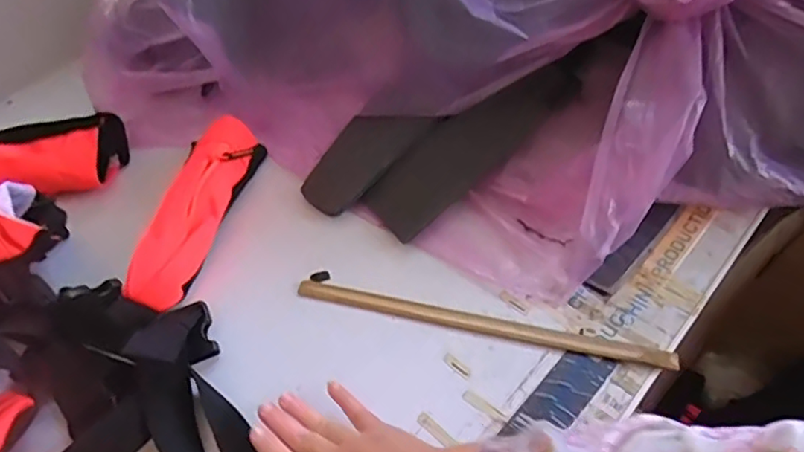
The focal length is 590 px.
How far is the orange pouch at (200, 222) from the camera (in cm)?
61.1
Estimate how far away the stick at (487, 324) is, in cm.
53.5
